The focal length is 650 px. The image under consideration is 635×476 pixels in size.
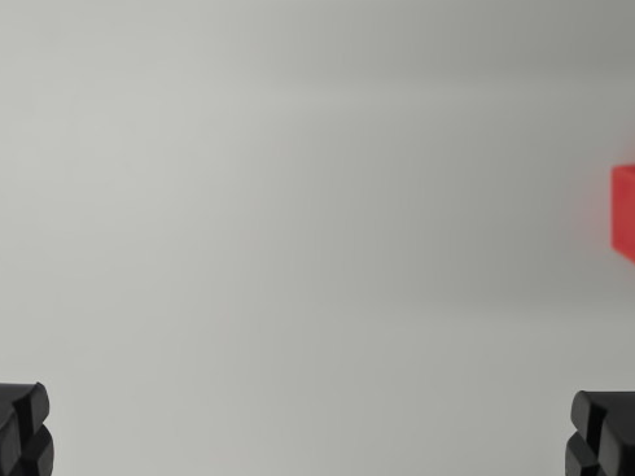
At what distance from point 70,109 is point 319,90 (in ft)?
0.522

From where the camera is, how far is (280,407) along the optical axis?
0.474 m

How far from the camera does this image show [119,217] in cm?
43.9

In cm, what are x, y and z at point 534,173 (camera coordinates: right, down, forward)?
(14.0, -4.2, 42.4)

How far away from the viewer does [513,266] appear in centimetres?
44.1

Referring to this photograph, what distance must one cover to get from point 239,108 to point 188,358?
0.179 m

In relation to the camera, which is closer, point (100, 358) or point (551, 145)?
point (551, 145)

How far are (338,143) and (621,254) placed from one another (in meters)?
0.202

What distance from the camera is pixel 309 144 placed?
1.388 feet

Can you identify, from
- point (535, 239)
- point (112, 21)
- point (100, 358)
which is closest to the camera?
point (112, 21)

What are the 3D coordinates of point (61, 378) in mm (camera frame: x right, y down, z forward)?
(-182, 100, 472)

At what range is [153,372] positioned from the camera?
1.539 ft

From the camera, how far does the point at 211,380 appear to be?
1.540 ft

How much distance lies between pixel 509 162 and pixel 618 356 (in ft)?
0.520

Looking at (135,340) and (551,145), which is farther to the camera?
(135,340)

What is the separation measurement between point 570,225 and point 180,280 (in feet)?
0.865

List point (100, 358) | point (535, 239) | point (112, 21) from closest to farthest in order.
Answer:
point (112, 21) → point (535, 239) → point (100, 358)

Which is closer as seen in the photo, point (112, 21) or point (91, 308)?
point (112, 21)

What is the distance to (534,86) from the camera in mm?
410

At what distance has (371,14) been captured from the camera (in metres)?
0.401

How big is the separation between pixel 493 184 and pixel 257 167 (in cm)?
15.4

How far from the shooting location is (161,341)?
1.518 feet

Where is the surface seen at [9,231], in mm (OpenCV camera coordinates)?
(-206, -4, 444)
